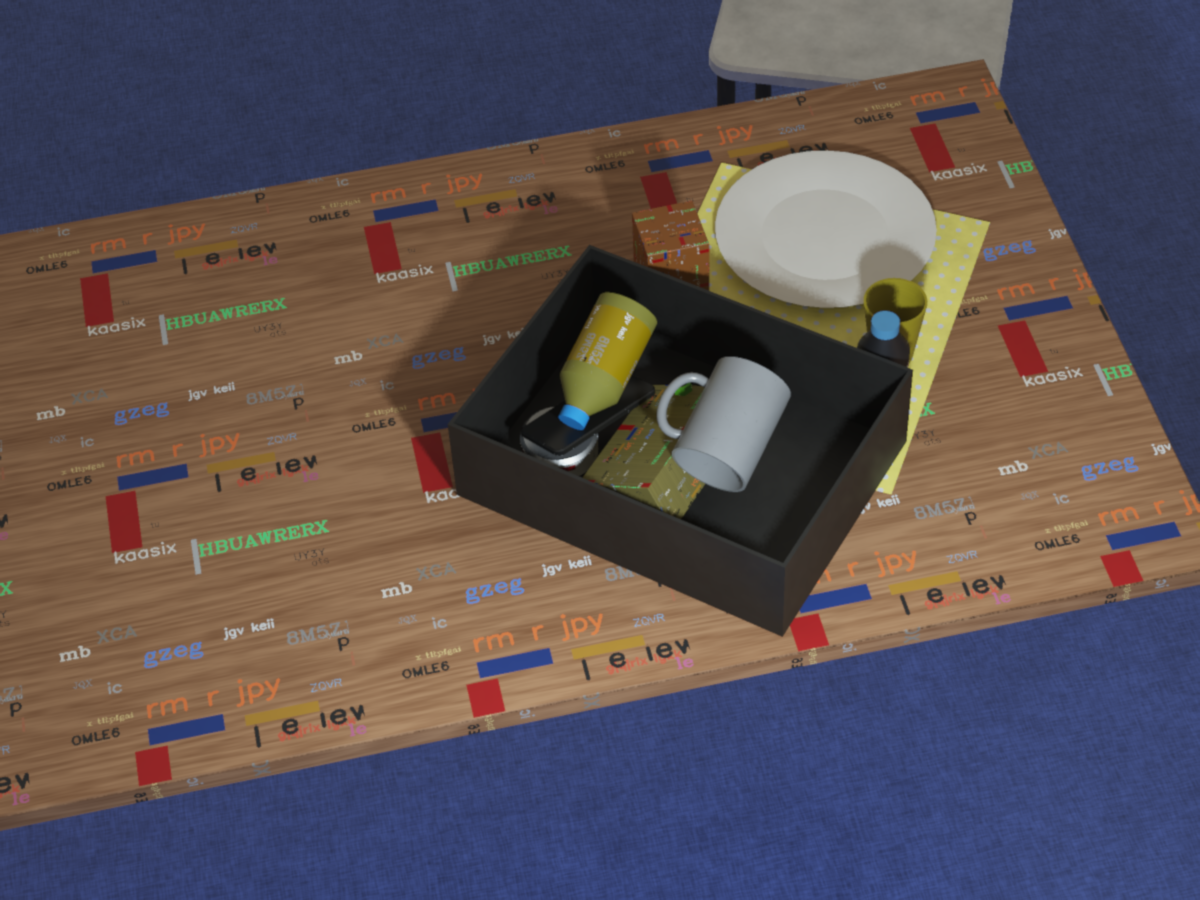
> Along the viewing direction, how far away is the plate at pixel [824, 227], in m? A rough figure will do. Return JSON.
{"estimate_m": 2.9}
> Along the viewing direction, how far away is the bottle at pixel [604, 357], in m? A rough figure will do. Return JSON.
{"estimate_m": 2.6}
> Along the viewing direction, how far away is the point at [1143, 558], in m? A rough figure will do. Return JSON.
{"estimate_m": 2.6}
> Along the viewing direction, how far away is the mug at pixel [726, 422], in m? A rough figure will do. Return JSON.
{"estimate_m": 2.5}
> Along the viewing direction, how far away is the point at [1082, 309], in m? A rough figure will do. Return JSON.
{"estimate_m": 2.8}
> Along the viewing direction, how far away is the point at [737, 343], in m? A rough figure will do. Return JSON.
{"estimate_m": 2.7}
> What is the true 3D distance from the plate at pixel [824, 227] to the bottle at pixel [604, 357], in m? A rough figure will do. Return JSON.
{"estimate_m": 0.4}
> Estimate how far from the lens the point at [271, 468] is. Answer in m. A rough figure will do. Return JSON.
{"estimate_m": 2.7}
